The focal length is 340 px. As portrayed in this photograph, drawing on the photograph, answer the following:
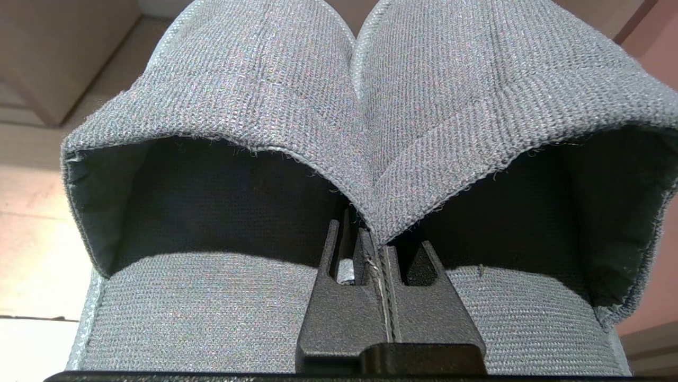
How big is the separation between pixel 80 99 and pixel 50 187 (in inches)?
11.22

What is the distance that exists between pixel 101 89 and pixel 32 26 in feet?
0.69

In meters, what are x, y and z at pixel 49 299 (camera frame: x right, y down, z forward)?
(-0.570, 0.210, 0.661)

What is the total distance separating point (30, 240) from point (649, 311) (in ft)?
3.65

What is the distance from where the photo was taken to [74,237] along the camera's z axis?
2.394 ft

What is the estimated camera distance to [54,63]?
830 mm

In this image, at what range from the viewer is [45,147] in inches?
33.17

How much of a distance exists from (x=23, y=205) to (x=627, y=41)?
123.1 centimetres

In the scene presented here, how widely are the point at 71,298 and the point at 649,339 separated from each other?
3.163ft

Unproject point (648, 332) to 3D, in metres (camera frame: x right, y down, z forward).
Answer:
(0.412, 0.189, 0.459)

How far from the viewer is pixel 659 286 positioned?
0.46m

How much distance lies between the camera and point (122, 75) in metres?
0.99

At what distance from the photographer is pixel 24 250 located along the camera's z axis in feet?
2.32

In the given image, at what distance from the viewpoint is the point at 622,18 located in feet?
1.84

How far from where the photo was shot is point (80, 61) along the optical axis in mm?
911

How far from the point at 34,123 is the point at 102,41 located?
0.980ft

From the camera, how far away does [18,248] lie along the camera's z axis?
71.0 cm

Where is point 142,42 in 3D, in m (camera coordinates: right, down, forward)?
(-0.625, -0.466, 1.064)
